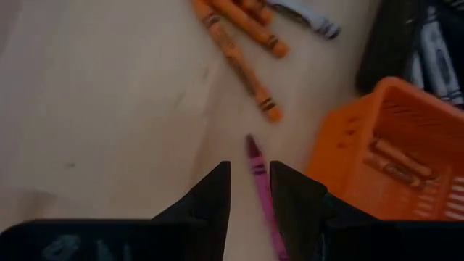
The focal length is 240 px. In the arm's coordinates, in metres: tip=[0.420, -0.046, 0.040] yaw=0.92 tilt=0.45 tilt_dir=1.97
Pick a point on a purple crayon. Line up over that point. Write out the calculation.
Purple crayon: pixel (255, 163)
Spot straight below the gripper: (234, 165)
Gap right in the image ~ 0.012 m
Gap up in the image ~ 0.002 m
Image right, in the arm's axes = (cos(yaw), sin(yaw)) = (cos(0.92), sin(0.92)) = (0.606, 0.796)
Image up, in the arm's axes = (-sin(yaw), cos(yaw)) = (-0.796, 0.606)
Move = gap right * image right + gap up * image up = 0.012 * (0.606, 0.796) + 0.002 * (-0.796, 0.606) = (0.006, 0.011) m
Target = tip + move = (0.420, -0.046) + (0.006, 0.011) = (0.426, -0.035) m
Length of the move = sqrt(0.006**2 + 0.011**2) = 0.013 m
Lined up already (within 0.02 m)? 0.013 < 0.02, so yes
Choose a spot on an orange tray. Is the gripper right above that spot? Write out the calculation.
Orange tray: pixel (395, 156)
Spot straight below the gripper: (234, 165)
Gap right in the image ~ 0.120 m
Gap up in the image ~ 0.004 m
Image right, in the arm's axes = (cos(yaw), sin(yaw)) = (cos(0.92), sin(0.92)) = (0.606, 0.796)
Image up, in the arm's axes = (-sin(yaw), cos(yaw)) = (-0.796, 0.606)
Move = gap right * image right + gap up * image up = 0.120 * (0.606, 0.796) + 0.004 * (-0.796, 0.606) = (0.070, 0.098) m
Target = tip + move = (0.420, -0.046) + (0.070, 0.098) = (0.490, 0.052) m
Length of the move = sqrt(0.070**2 + 0.098**2) = 0.120 m
Lined up (within 0.02 m)? 0.120 >= 0.02, so no
